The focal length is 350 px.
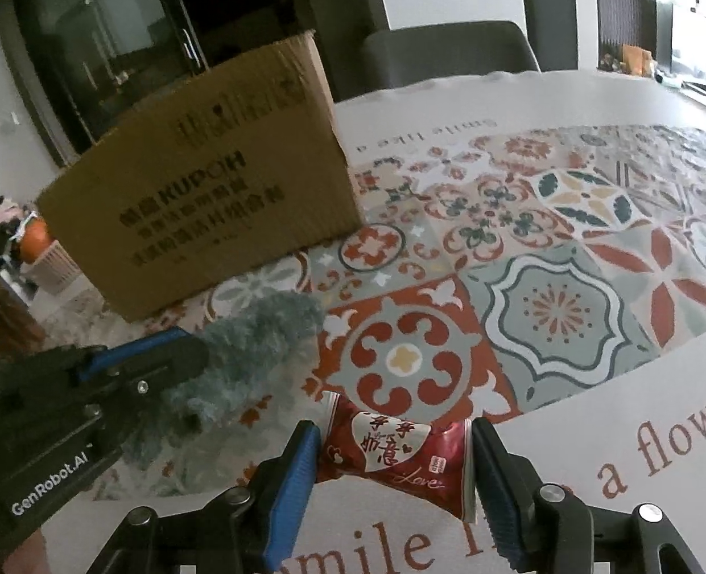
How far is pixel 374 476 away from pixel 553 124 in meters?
0.426

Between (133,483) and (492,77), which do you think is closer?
(133,483)

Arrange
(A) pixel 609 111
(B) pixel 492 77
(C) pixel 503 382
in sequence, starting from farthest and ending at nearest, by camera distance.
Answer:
(B) pixel 492 77 > (A) pixel 609 111 > (C) pixel 503 382

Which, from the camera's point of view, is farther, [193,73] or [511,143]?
[193,73]

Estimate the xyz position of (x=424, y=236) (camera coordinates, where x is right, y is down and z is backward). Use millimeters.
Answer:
(50, -36, -245)

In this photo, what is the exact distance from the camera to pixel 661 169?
24.4cm

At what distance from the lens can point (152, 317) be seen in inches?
10.97

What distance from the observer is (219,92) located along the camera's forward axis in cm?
17.4

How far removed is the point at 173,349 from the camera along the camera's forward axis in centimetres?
13.6

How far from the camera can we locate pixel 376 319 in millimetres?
205

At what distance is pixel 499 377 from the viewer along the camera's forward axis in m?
0.158

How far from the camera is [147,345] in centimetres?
13.8

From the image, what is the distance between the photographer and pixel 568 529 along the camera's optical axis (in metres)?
0.049

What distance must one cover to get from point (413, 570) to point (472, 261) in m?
0.179

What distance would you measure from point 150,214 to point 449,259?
0.684 ft

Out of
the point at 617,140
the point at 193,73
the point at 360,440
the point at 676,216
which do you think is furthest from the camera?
the point at 193,73

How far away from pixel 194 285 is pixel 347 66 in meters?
1.498

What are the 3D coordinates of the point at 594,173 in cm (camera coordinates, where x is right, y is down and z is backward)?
(21.6, -11.5, -25.7)

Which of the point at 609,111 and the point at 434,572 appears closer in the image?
the point at 434,572

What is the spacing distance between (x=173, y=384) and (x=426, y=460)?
4.11 inches

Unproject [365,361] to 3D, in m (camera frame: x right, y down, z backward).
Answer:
(0.007, 0.040, -0.187)

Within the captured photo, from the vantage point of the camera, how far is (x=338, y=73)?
54.89 inches

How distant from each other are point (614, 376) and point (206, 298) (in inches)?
11.22
